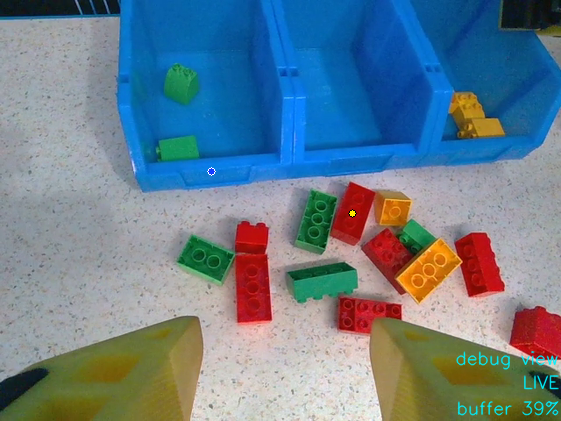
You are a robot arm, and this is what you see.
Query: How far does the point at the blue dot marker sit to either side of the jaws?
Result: 73mm left.
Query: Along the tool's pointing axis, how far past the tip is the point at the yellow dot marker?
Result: 260mm.
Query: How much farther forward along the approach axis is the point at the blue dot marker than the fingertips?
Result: 245mm.
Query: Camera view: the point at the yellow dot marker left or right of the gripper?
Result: Right.
